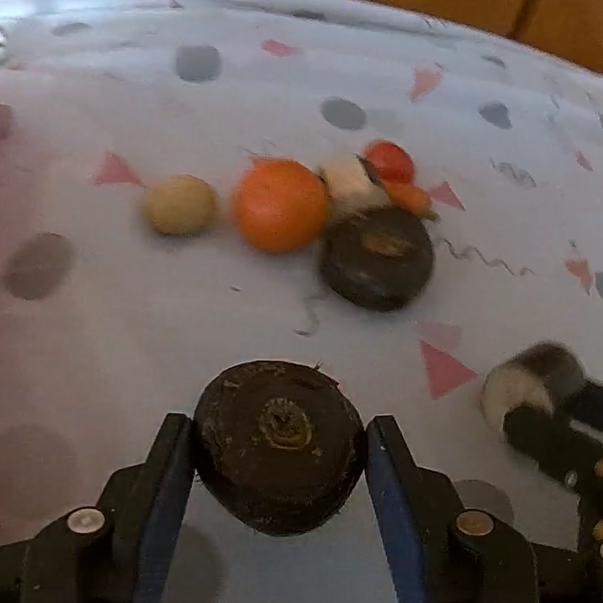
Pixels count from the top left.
Does the dark round fruit near [279, 452] measure wider than 2.3cm across?
1) No
2) Yes
2
